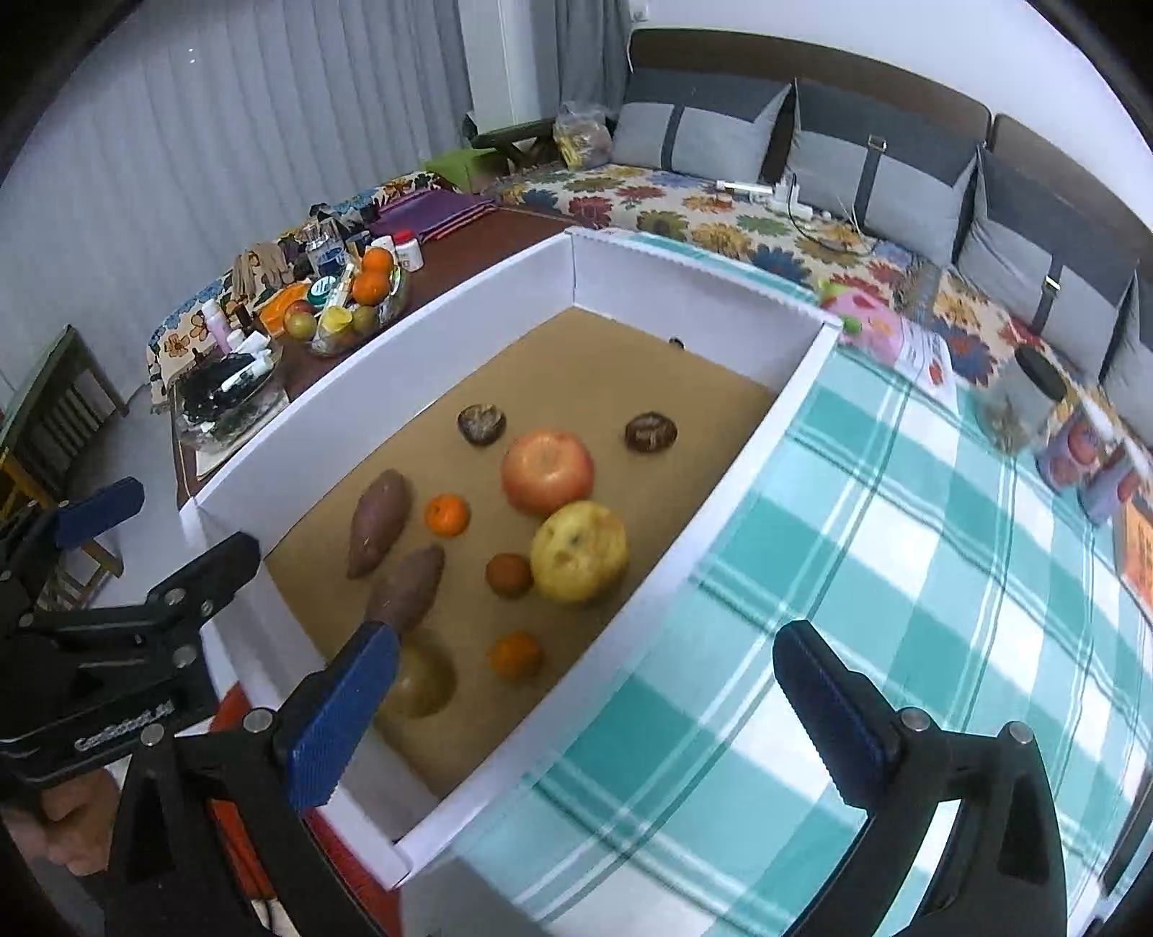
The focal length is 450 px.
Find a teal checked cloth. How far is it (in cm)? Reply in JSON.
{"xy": [901, 577], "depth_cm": 28.5}
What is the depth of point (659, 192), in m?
0.991
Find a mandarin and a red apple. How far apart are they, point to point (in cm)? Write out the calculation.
Mandarin: at (447, 514), depth ~ 31.7 cm
Red apple: at (547, 472), depth ~ 30.0 cm
Offset across the image ~ 8.1 cm
Depth offset = 31.7 - 30.0 = 1.7 cm
Distance = sqrt(offset across the image**2 + depth offset**2) = sqrt(8.1**2 + 1.7**2) = 8.3 cm
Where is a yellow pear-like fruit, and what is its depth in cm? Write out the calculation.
Pixel: (577, 553)
Edge pixels: (569, 503), (588, 602)
Span in pixels = sqrt((588 - 569)**2 + (602 - 503)**2) = 101 px
Actual span ~ 6.3 cm
Depth = focal length * actual span / span in pixels = 450 * 6.3 / 101 = 28.1 cm
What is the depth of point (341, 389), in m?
0.323
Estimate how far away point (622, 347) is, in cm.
44.9
